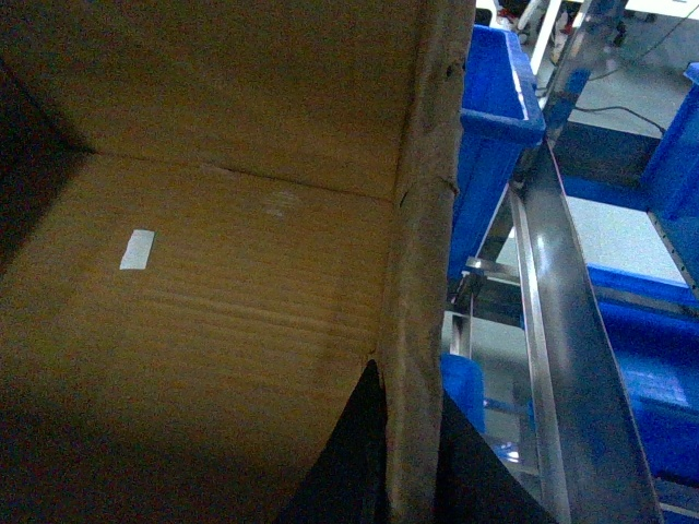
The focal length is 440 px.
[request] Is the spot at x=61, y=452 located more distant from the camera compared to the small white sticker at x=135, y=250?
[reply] No.
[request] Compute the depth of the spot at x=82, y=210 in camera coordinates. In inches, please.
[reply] 12.0 inches, roughly.
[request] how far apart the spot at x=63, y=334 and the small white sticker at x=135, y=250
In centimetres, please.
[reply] roughly 6.6 centimetres
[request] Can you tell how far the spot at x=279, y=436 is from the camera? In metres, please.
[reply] It's roughly 0.231 metres from the lens.
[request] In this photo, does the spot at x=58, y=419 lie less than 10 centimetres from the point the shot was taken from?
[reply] No.
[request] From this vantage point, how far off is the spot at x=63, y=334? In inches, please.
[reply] Depth: 10.2 inches.
